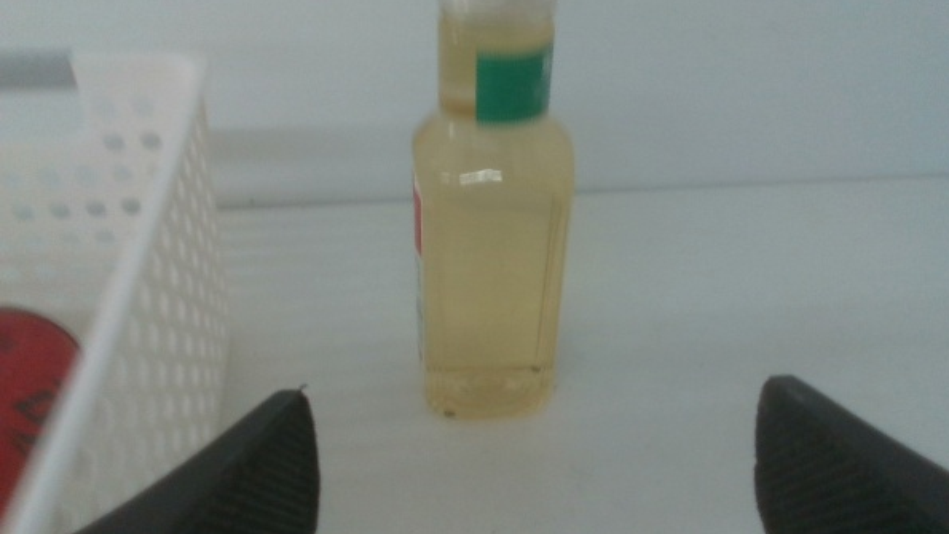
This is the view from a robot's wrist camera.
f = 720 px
gripper lateral delta to the red can at (29, 396): left: 16.9 centimeters
gripper advance needed to reach the red can at (29, 396): 11.4 centimeters
